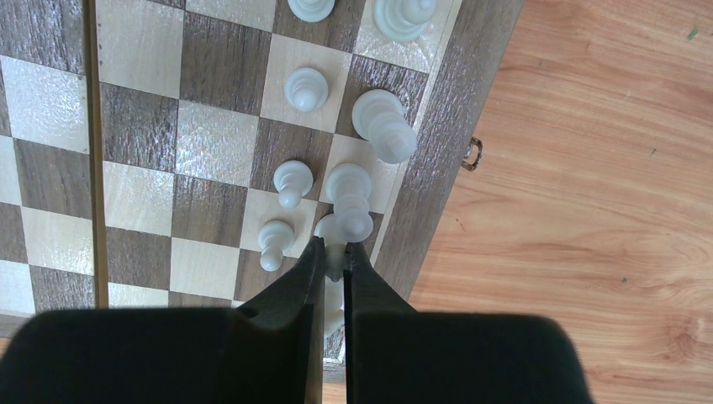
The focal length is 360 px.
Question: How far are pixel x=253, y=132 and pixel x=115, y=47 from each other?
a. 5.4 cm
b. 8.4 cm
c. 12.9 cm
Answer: a

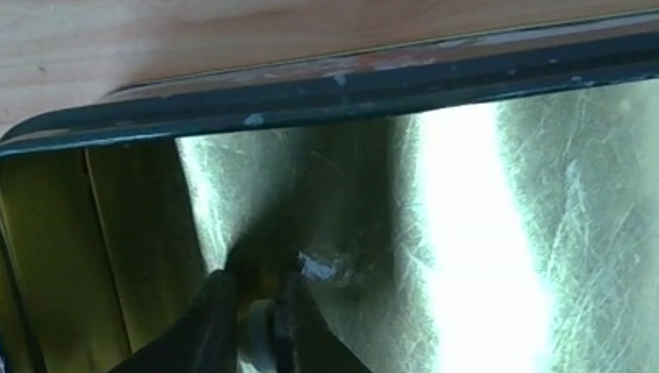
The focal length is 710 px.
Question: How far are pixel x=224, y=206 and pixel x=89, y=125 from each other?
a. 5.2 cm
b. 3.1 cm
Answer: a

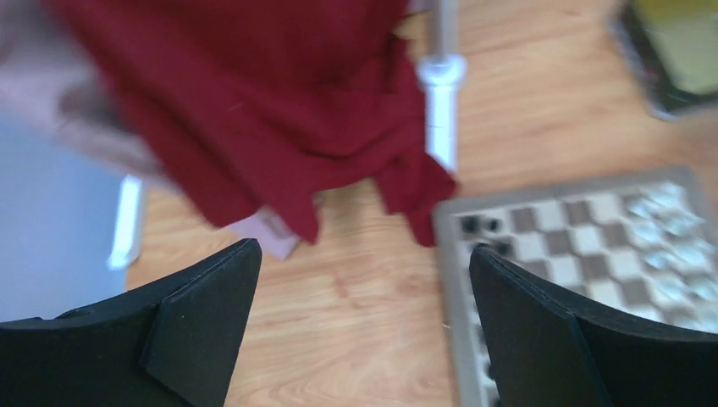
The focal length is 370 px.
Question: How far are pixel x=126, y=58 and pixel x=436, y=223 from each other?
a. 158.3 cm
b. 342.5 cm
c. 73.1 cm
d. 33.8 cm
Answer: d

